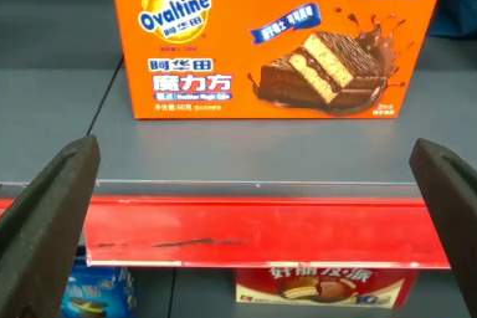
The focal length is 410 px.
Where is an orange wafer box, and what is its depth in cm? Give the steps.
Position in the image: (276, 25)
Edge pixels: (121, 29), (425, 29)
Size in the image = 425 - 121 = 304 px
Real size ≈ 18.3 cm
Distance from the camera = focal length × real size / size in the image = 410 × 18.3 / 304 = 24.7 cm
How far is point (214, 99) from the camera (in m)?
0.268
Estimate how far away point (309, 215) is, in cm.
22.8
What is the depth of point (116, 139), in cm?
25.4
